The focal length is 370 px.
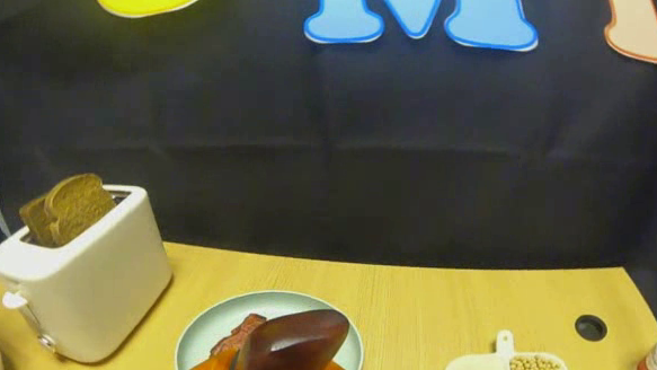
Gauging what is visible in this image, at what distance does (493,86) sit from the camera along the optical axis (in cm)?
45.7

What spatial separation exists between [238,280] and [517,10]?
0.603 m

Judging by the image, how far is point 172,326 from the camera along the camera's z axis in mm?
389

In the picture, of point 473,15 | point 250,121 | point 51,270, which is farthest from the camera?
point 250,121

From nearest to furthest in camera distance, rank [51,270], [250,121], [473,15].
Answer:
[51,270], [473,15], [250,121]

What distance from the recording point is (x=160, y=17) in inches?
18.89

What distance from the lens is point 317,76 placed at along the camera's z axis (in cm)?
49.2

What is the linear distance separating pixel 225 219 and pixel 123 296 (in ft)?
0.878

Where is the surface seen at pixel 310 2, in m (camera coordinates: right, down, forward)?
(-0.013, -0.293, 0.455)

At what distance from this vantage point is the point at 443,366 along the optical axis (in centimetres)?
33.7

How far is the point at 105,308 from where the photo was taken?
0.319m

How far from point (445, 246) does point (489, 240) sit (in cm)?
7.4

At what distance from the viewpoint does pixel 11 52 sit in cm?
46.9

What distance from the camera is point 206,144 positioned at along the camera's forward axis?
554 millimetres

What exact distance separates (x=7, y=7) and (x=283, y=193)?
2.355ft

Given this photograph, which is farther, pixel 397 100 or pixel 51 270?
pixel 397 100

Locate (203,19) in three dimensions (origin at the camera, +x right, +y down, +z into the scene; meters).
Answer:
(-0.179, -0.292, 0.478)

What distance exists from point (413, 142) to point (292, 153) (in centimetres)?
18.0

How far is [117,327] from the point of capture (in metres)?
0.336

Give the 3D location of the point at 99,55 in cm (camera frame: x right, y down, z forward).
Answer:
(-39.1, -26.9, 50.8)

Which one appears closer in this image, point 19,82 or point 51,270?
point 51,270

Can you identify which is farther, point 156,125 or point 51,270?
point 156,125

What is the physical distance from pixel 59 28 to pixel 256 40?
1.326ft
